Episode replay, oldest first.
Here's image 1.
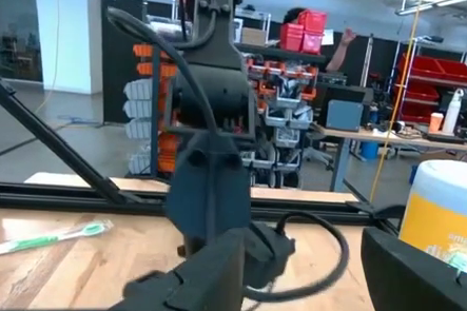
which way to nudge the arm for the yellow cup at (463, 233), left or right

Right.

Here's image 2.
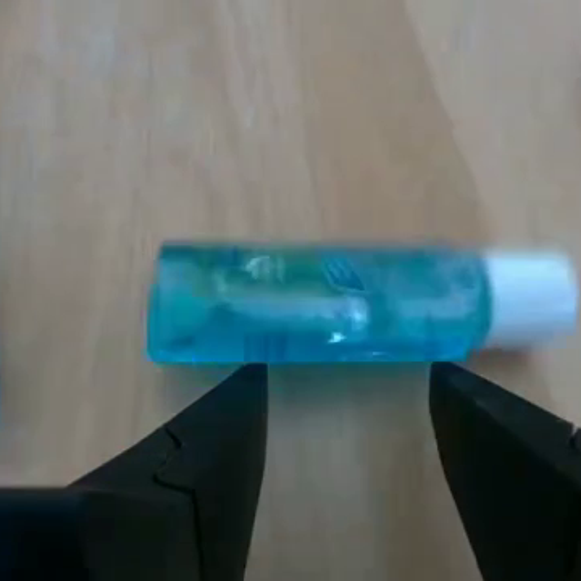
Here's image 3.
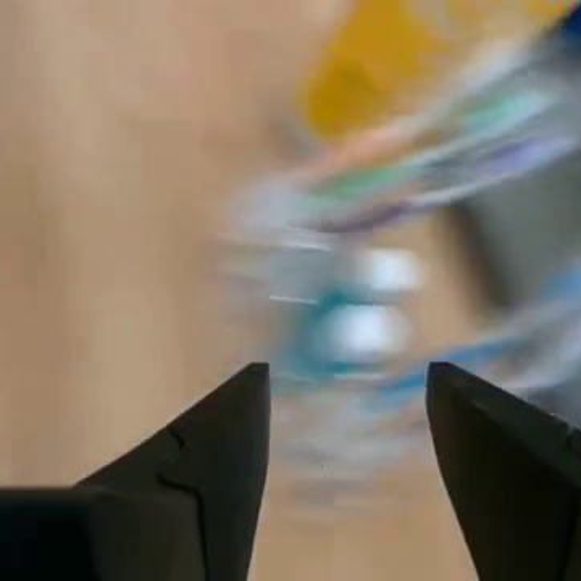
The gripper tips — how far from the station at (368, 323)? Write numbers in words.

Twelve centimetres.

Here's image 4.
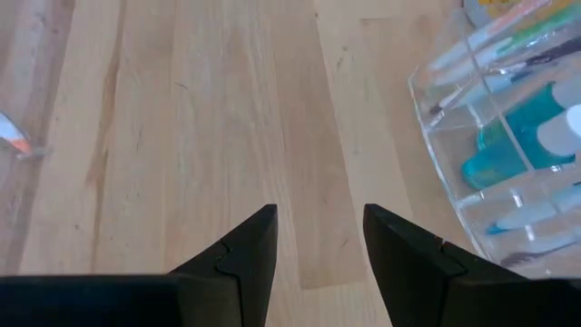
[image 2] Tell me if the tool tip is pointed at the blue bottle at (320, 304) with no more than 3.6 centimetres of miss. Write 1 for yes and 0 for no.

1

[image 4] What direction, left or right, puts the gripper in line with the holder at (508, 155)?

Right.

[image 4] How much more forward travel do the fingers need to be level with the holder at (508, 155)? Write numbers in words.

Nine centimetres.

